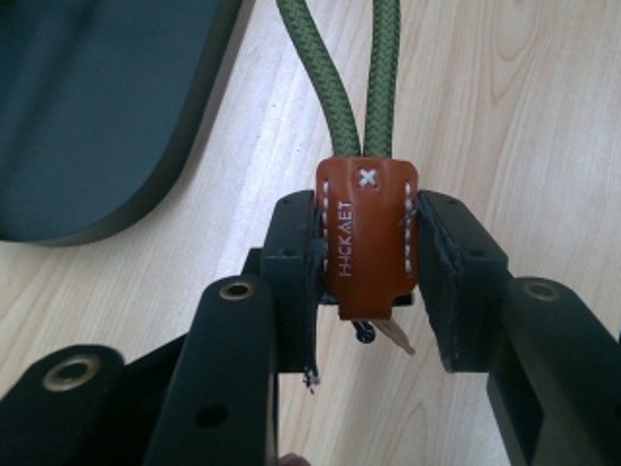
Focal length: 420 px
Width-wise, the brown leather key tag seen at <365, 187> comes in at 22 mm.
Lengthwise, the brown leather key tag seen at <365, 187> comes in at around 37 mm.
In this image, the depth of the brown leather key tag seen at <365, 187> is roughly 94 mm.
